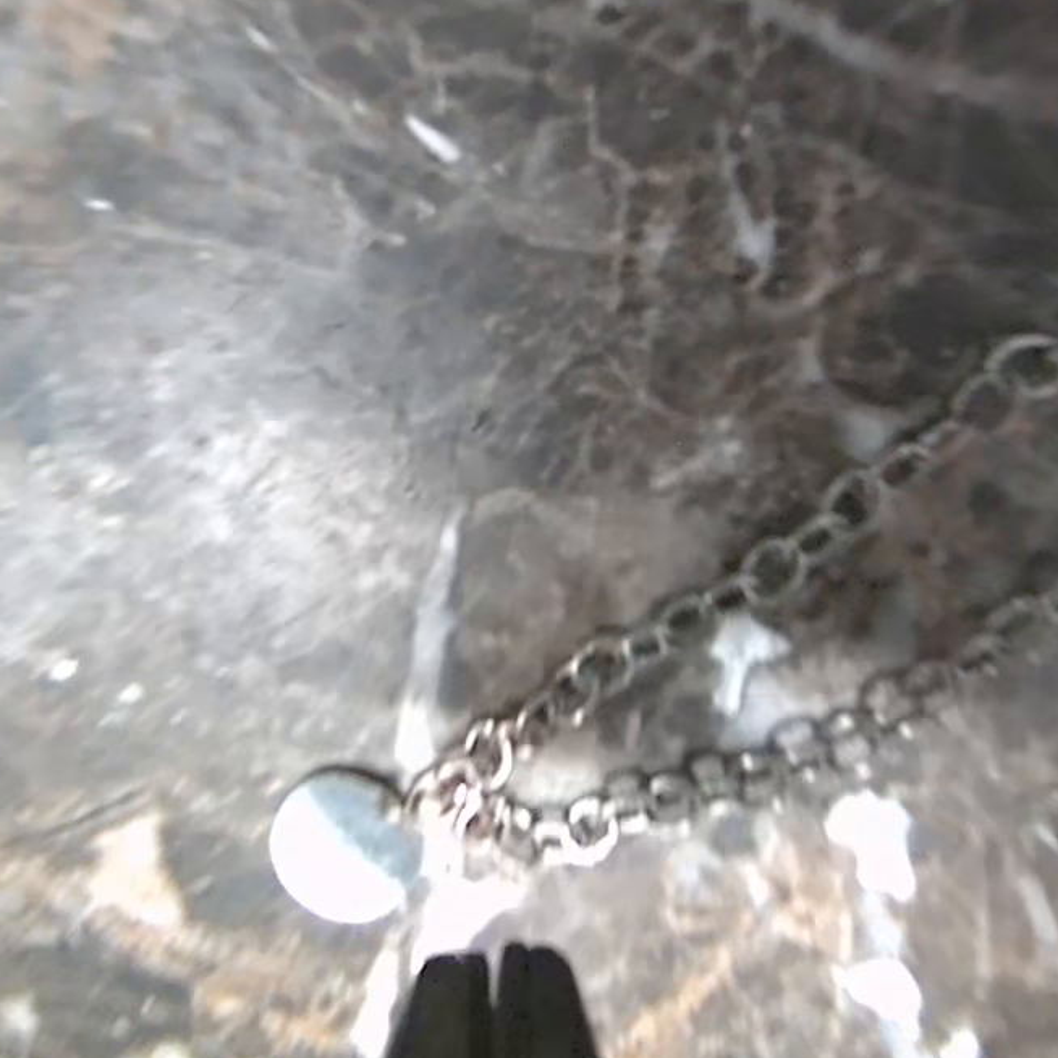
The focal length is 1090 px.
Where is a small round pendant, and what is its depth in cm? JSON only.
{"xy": [347, 845], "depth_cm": 12.9}
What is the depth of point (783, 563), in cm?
11.1
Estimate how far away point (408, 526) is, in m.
0.12
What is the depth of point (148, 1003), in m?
0.14
